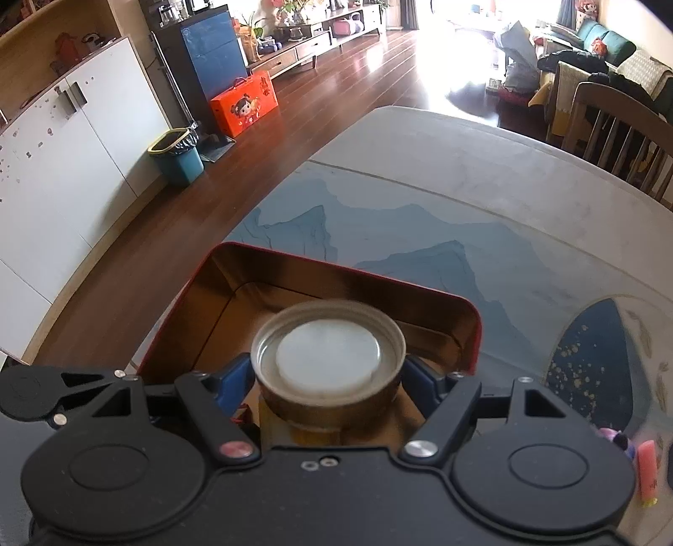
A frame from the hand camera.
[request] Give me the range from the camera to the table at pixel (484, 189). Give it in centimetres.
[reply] about 29.0cm
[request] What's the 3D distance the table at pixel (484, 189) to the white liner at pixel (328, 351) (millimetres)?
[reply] about 264mm
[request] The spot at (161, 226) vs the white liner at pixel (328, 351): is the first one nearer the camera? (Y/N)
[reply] N
